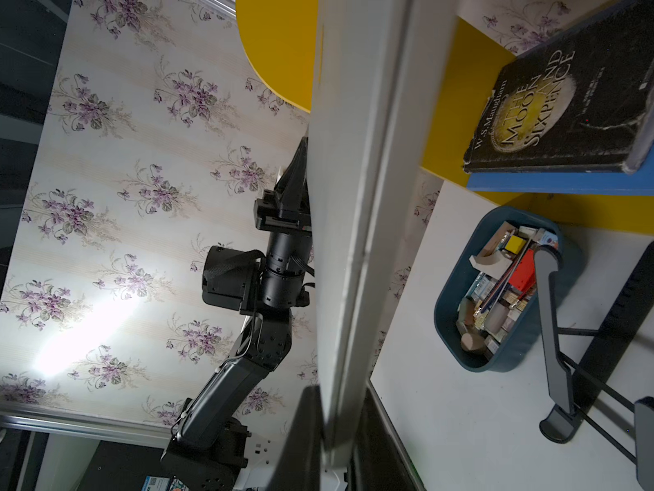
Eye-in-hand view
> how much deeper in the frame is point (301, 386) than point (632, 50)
61.3 centimeters
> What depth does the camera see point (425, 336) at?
63.8 centimeters
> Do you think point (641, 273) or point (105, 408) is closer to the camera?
point (641, 273)
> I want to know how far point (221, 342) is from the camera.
78.2 centimeters
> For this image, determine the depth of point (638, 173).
23.1 centimeters
